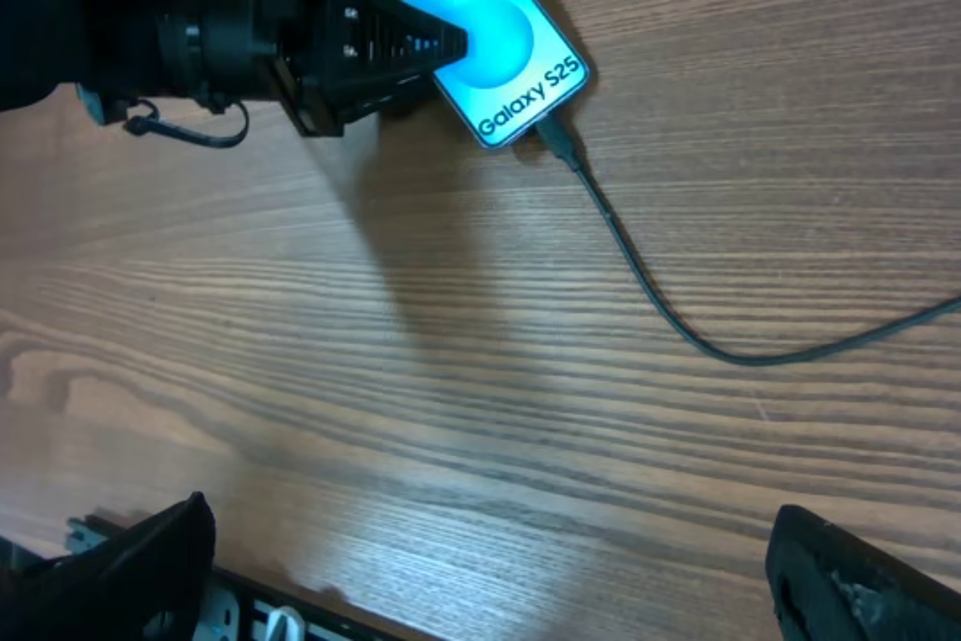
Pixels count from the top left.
Horizontally, the phone is offset from the gripper to the right.
The axial distance from the jaws to the phone is 0.267 m.
